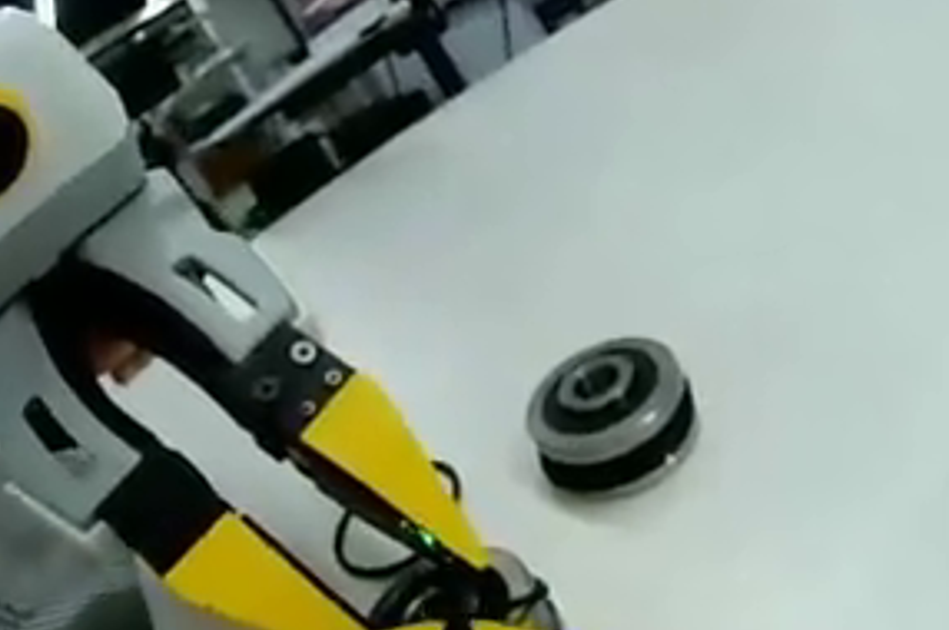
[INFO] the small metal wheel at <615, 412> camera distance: 16.2 centimeters
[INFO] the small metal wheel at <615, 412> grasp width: 4.0 centimeters
